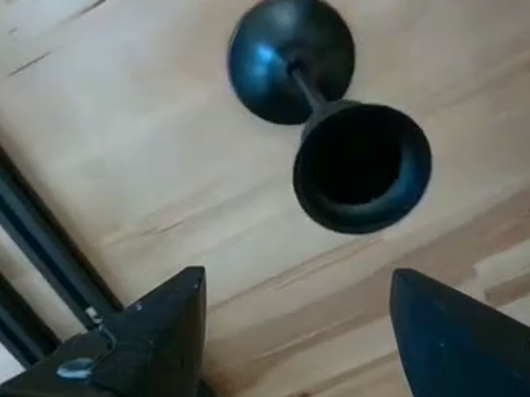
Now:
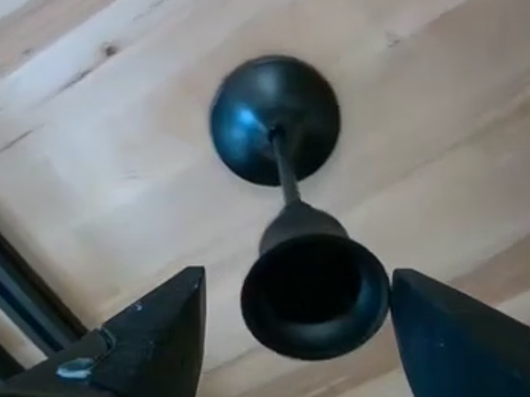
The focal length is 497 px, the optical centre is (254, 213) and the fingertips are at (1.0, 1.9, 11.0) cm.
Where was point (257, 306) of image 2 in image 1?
[306, 185]
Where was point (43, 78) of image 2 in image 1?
out of view
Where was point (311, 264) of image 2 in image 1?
[354, 143]
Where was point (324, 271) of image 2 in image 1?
[368, 149]
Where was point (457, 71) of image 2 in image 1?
[470, 22]
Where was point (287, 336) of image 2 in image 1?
[333, 213]
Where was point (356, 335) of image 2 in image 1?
[391, 217]
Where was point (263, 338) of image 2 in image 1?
[314, 213]
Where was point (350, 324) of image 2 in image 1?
[385, 207]
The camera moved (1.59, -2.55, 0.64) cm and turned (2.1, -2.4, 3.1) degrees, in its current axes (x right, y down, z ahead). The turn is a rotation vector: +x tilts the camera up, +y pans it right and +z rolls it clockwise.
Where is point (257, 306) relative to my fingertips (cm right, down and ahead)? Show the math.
Match in image 1: (306, 185)
Lens distortion: small
Corrected for the turn = (306, 185) rotated by (-2.1, 2.4, -3.1) degrees = (326, 200)
Parallax in y = 200 − 306 = -106 px
Pixels from centre = 200 − 213 = -13 px
Depth = (focal length × move down − pixels from centre × move ahead) ÷ parallax = (497 × (-2.55) − (-13) × 0.64) ÷ (-106) = (-1267.35 − (-8.32)) ÷ (-106) = -1259.03 ÷ (-106) = 11.9 cm
Right of the camera = (x − centre x) × depth ÷ focal length = (257 − 254) × 11.9 ÷ 497 = 0.1 cm
Down from the camera = (y − centre y) × depth ÷ focal length = (306 − 213) × 11.9 ÷ 497 = 2.2 cm
From the fingertips = (right, down, depth) − fingertips = (0.1, 2.2, 11.9) − (1.0, 1.9, 11.0) = (-0.9, 0.3, 0.9) cm
Between the fingers? maybe
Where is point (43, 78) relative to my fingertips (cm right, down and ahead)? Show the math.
Match in image 1: out of view, so can't triangulate
Estimated depth ≈ 24.9 cm
Right of the camera = (x − centre x) × depth ÷ focal length = (43 − 254) × 24.9 ÷ 497 = -10.6 cm
Down from the camera = (y − centre y) × depth ÷ focal length = (78 − 213) × 24.9 ÷ 497 = -6.8 cm
From the fingertips = (right, down, depth) − fingertips = (-10.6, -6.8, 24.9) − (1.0, 1.9, 11.0) = (-11.6, -8.7, 13.9) cm
Between the fingers? no
